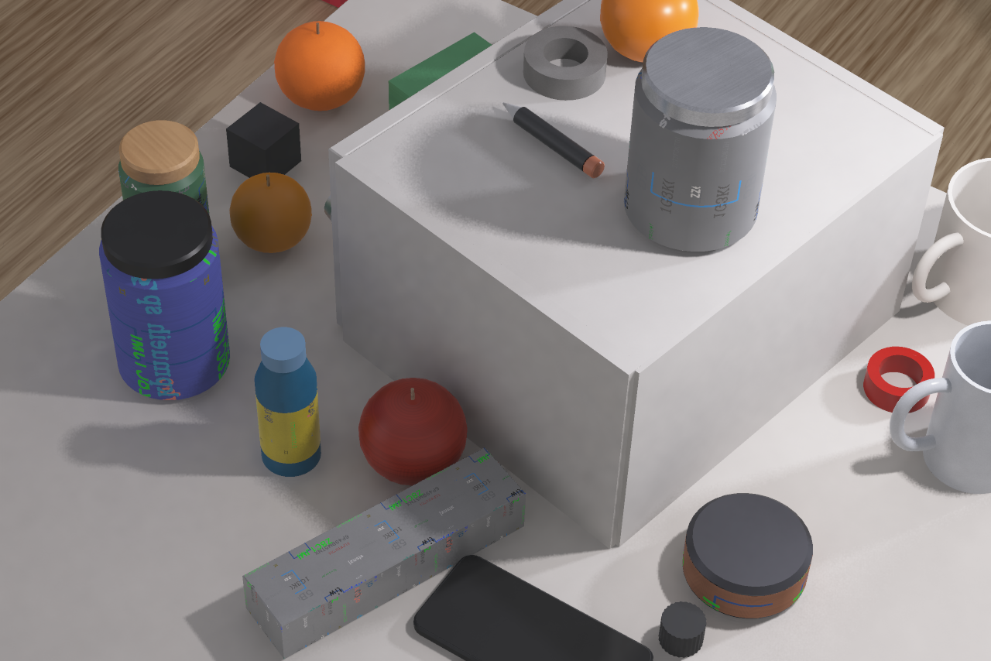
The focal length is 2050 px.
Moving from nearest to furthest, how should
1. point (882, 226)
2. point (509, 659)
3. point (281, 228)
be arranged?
point (509, 659) < point (882, 226) < point (281, 228)

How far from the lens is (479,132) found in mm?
1422

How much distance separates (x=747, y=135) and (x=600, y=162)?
0.463 ft

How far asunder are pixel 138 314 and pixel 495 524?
0.285 m

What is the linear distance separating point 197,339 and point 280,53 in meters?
0.325

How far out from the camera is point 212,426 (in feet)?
4.825

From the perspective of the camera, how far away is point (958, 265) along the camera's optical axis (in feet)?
5.004

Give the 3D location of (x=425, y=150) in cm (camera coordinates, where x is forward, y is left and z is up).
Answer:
(140.8, 4.8, 12.3)

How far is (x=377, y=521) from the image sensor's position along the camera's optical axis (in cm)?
136.9

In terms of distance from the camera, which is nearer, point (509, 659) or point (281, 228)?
point (509, 659)

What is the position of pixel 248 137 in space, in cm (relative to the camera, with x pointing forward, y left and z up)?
(161.9, 19.5, 15.2)

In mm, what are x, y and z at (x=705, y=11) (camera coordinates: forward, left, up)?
(1518, -155, 235)

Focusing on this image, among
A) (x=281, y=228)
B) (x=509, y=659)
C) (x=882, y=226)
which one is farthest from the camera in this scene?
(x=281, y=228)

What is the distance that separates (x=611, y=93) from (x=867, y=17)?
1647mm

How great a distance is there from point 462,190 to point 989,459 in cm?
40.9

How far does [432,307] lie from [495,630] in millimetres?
225

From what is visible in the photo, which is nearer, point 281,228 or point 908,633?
point 908,633

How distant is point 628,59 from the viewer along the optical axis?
4.850 feet

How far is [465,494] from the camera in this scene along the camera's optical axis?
1386mm

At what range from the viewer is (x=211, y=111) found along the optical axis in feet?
9.295

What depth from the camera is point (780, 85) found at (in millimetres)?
1463

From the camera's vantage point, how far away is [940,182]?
2771 millimetres

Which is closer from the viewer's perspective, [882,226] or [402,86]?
[882,226]
